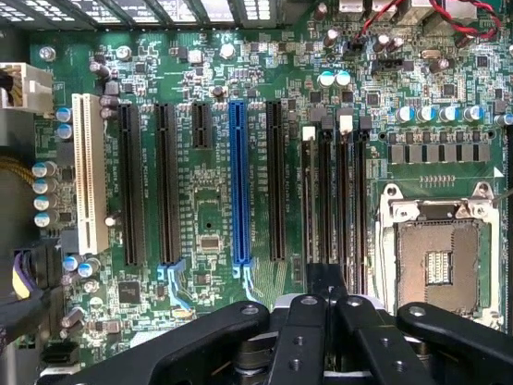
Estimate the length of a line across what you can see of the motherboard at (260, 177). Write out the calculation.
Real size ~ 27.1 cm
Edge pixels: (39, 194), (508, 158)
Size in the image = sqrt((508 - 39)**2 + (194 - 158)**2) = 470 px
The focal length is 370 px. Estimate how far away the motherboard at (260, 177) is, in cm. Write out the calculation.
Distance from the camera = focal length * real size / size in the image = 370 * 27.1 / 470 = 21.3 cm
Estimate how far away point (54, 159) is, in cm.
20.4
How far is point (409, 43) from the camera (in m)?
0.21
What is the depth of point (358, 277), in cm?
21.5
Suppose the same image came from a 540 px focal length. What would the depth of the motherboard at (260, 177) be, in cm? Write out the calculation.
Distance from the camera = focal length * real size / size in the image = 540 * 27.1 / 470 = 31.1 cm
